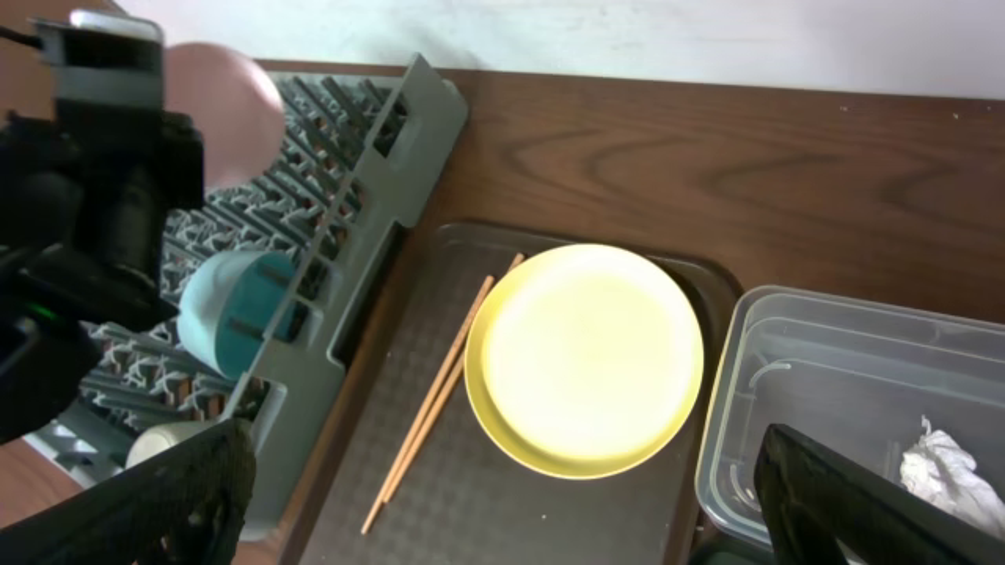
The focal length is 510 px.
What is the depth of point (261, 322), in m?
0.432
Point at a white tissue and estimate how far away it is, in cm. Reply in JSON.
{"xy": [939, 479], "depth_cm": 29.1}
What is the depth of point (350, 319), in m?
0.477
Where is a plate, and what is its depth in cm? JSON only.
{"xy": [584, 360], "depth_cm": 40.9}
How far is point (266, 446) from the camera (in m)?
0.419
